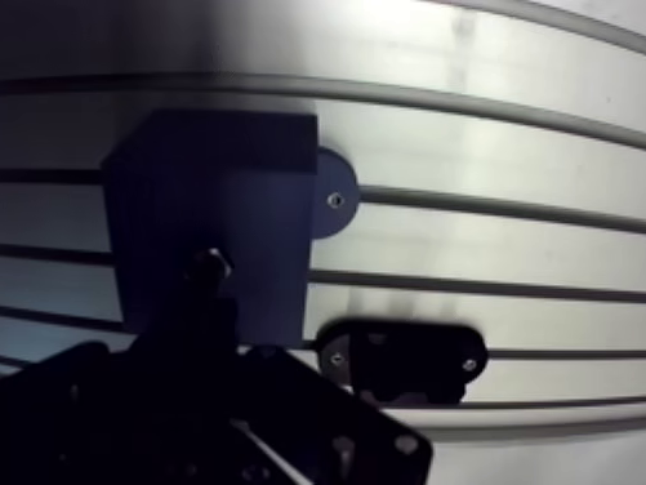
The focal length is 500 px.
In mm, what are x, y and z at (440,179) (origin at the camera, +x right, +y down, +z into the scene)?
(57, -30, 233)

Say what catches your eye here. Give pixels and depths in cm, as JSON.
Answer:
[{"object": "round base flange", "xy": [334, 200], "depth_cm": 23.3}]

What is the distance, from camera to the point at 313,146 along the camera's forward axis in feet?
0.593

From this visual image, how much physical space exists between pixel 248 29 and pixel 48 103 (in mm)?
106

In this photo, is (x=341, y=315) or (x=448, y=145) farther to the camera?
(x=341, y=315)

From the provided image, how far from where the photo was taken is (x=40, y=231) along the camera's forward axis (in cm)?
24.7

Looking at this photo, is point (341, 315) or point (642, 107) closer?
point (642, 107)

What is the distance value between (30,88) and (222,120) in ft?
0.354

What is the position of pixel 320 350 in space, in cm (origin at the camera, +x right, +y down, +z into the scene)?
(-0.1, 6.2, 28.0)

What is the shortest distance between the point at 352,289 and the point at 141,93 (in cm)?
14.9

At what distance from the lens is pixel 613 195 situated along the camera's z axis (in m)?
0.236

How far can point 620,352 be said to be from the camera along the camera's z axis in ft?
0.990

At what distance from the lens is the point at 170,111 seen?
21.0 centimetres

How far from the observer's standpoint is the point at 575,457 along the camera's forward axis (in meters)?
0.340

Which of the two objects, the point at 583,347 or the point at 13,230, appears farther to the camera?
the point at 583,347

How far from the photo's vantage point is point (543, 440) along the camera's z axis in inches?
12.96

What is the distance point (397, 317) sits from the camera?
0.278 meters

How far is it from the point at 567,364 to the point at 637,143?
6.15 inches
